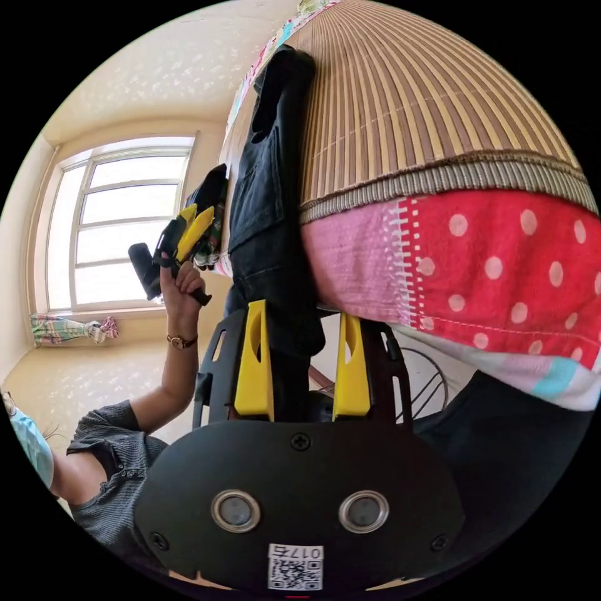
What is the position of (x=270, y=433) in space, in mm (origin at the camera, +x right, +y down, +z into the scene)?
(-10, 39, 45)

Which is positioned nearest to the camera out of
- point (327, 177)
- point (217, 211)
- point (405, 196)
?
point (405, 196)

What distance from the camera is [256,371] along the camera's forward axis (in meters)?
0.072

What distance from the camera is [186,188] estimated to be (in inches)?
48.98

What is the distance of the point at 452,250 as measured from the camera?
2.03 inches

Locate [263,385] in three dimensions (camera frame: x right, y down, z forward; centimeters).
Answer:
(-1.6, 3.2, 6.7)

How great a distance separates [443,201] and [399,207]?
0.020 metres

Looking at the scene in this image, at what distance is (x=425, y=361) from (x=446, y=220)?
76.8 centimetres

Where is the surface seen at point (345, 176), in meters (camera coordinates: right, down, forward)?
(0.025, -0.073, 0.081)

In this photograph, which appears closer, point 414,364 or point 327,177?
point 327,177

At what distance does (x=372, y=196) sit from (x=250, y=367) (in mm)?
98

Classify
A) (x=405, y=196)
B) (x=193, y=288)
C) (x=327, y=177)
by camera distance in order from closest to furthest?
(x=405, y=196), (x=327, y=177), (x=193, y=288)

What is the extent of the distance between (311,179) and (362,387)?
126 millimetres

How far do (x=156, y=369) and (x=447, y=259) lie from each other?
5.415 ft

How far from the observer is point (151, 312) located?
1.391 meters

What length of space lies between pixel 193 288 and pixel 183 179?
6.071 ft

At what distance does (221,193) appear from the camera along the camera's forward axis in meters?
0.523

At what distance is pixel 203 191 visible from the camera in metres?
0.465

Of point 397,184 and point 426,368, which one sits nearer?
point 397,184

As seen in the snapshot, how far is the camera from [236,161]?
0.413m

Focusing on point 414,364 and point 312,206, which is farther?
point 414,364

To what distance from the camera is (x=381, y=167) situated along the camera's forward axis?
0.063m

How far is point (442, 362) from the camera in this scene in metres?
0.542
